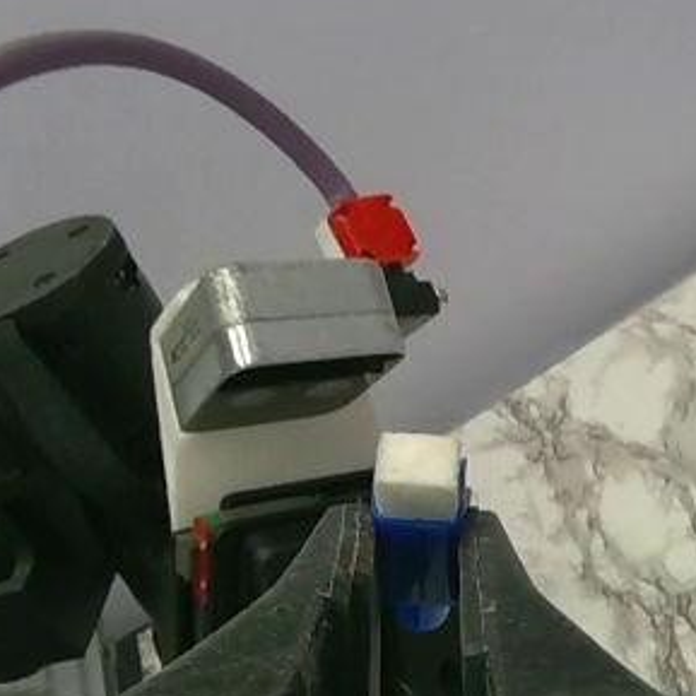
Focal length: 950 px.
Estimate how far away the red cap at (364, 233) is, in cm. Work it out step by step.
Actual size ≈ 1.8 cm
Edges: (335, 237), (409, 228)
Apparent size = √((409 − 335)² + (237 − 228)²) = 75 px
Depth = focal length × actual size / apparent size = 950 × 1.8 / 75 = 22.8 cm
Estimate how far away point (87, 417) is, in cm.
25.4
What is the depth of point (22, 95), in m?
0.591
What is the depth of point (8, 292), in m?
0.247
